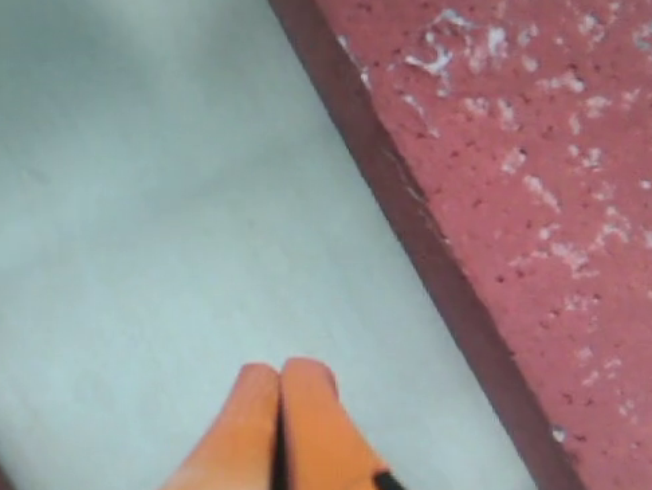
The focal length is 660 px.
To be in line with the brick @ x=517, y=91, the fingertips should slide 0.048m right.
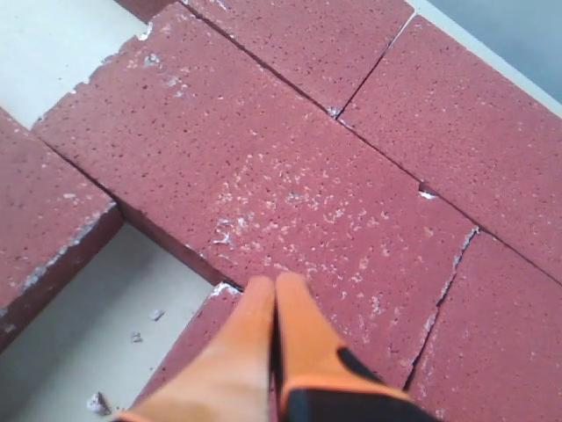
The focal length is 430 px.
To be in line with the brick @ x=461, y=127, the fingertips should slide 0.124m right.
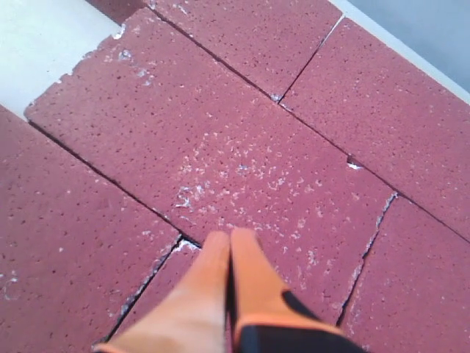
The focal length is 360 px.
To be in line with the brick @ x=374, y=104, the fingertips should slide 0.116m right.
